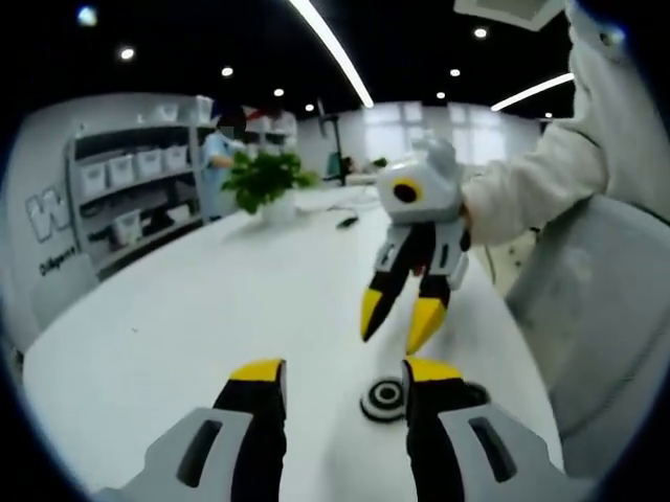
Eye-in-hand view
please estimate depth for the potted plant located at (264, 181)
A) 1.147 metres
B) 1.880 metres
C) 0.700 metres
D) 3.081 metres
C

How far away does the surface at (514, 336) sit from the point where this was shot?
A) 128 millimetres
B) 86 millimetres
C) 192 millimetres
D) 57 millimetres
C

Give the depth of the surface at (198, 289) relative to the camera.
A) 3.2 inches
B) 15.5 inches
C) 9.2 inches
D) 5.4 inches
B

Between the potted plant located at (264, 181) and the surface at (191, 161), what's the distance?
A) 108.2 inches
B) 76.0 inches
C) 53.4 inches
B

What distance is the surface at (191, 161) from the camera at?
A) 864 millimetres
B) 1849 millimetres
B

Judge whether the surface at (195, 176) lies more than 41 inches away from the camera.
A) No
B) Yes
B

